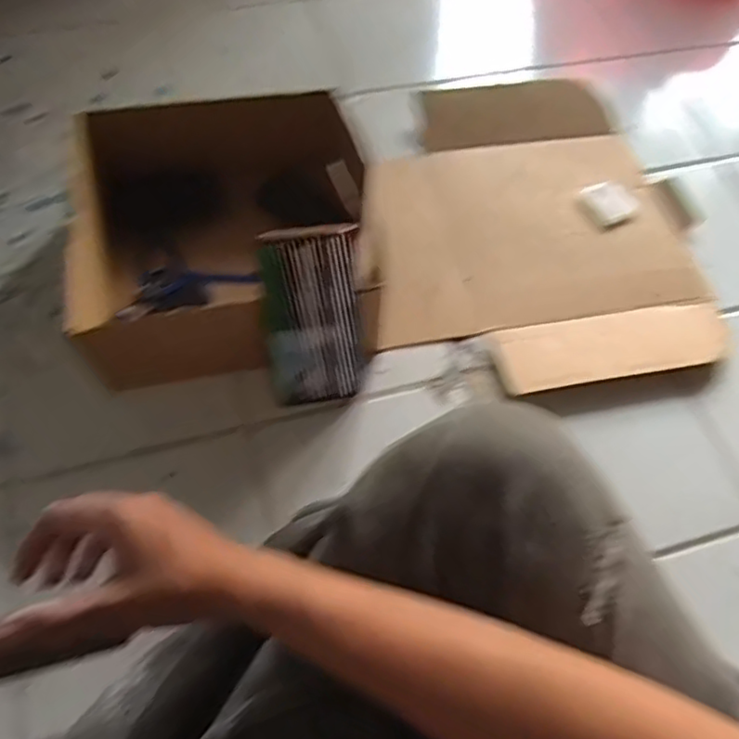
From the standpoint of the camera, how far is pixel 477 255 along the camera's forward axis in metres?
0.686

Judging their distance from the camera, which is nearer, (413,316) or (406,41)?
(413,316)

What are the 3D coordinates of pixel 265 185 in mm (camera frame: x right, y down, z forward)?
(-112, -198, 707)

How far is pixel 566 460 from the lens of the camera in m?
0.352

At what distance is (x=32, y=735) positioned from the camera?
47.4cm

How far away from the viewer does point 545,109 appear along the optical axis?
78.7cm

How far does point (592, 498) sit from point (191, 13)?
31.86 inches

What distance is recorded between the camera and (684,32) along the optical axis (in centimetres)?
110.9

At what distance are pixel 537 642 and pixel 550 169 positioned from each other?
0.587 m

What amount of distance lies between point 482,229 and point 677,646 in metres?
0.470

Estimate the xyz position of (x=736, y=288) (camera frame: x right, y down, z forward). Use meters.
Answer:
(0.395, -0.087, 0.708)

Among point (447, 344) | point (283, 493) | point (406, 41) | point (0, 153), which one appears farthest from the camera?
point (406, 41)

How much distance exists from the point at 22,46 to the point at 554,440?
839 mm

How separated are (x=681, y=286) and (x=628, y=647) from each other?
0.468 meters

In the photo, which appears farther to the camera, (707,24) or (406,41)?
(707,24)

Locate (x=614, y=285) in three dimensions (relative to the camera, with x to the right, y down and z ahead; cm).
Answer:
(25.0, -8.6, 67.2)

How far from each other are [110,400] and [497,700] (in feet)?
1.420

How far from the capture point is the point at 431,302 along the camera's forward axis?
65.1 centimetres

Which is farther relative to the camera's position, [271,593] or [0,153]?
[0,153]

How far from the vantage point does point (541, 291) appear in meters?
0.670

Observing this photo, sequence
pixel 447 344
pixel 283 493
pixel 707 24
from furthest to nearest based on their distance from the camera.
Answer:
pixel 707 24, pixel 447 344, pixel 283 493

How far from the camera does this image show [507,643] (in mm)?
297

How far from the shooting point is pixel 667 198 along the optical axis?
0.737 metres
